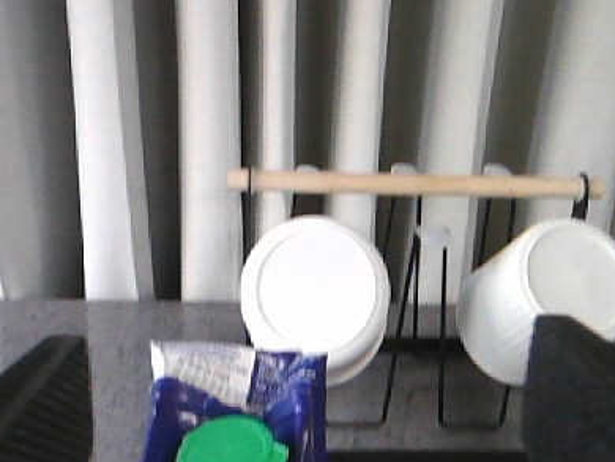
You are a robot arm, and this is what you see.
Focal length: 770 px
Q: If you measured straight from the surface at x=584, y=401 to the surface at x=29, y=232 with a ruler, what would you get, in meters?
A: ~0.630 meters
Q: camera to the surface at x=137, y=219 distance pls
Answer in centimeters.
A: ~65.3 centimeters
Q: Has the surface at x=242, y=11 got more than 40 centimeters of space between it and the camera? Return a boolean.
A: true
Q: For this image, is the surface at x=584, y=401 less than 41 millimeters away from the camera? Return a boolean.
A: false
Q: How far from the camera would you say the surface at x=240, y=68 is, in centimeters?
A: ~61.8 centimeters
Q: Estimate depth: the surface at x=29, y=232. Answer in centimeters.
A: ~66.4 centimeters
